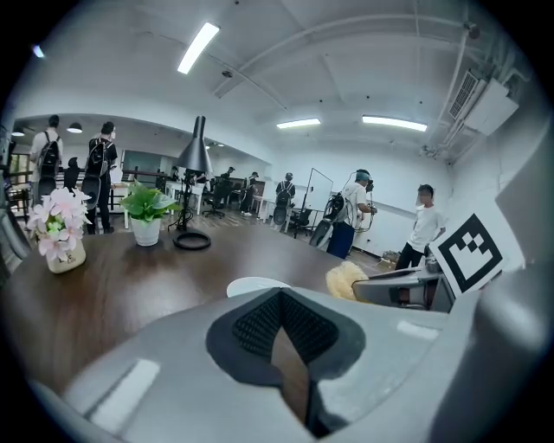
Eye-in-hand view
Measure the straight-line distance from the surface at (197, 202) to the surface at (237, 131). Measure in m.
Answer:
about 2.37 m
Please report the distance between the lens and the surface at (385, 166). Measure in m.
Answer:
about 2.75 m
Let me check the distance from the surface at (215, 221) to the surface at (285, 163). Measure in m.
Answer:
about 3.01 m
From where the camera sits, does the surface at (243, 263) lie nearer than the surface at (215, 221)? Yes or no?
Answer:
yes
How far into the scene is the surface at (182, 258), counting from the camera in m?
Answer:
about 0.34 m
Camera-to-surface at (285, 163) range in m?
Answer:
about 4.34 m
What depth does the camera see the surface at (237, 131) at in m?
Answer:
about 3.27 m
What is the depth value of the surface at (197, 202) in m?
Answer:
about 3.23 m
